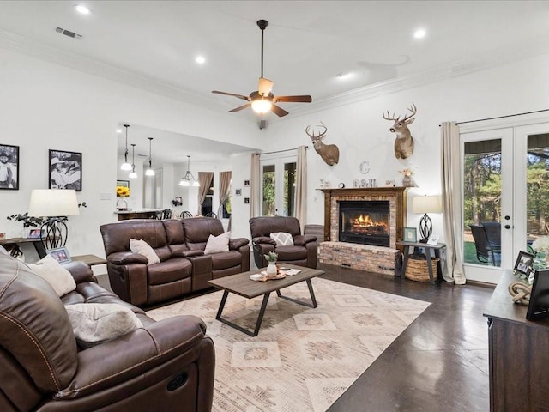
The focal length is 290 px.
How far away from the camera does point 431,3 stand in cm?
338

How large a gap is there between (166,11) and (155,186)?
390 inches

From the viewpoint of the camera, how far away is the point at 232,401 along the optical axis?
193 cm

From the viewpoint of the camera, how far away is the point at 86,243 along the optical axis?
4938mm

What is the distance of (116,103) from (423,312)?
5861mm

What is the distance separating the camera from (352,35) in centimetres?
408

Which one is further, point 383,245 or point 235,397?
point 383,245

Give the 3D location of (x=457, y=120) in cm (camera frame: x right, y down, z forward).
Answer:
(315, -147, 498)

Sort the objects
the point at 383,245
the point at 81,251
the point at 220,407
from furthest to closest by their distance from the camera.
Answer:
the point at 383,245 > the point at 81,251 > the point at 220,407

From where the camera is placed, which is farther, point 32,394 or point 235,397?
point 235,397

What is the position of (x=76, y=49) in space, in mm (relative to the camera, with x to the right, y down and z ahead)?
(-3069, -2430, 4496)

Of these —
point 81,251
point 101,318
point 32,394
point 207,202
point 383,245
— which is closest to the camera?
point 32,394

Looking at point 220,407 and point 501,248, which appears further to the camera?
point 501,248

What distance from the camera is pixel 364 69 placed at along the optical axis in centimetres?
514

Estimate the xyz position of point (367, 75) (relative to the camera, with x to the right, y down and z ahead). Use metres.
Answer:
(1.74, -2.43, 5.42)

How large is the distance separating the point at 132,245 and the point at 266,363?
2.43 meters

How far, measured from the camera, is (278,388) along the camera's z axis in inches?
81.4

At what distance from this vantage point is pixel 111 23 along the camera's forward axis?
381cm

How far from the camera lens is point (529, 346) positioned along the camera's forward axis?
1.45 meters

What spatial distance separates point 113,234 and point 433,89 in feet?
18.9

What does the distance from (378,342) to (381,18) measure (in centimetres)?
380

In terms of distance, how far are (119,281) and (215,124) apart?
4.47 m

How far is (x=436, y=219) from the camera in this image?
521cm
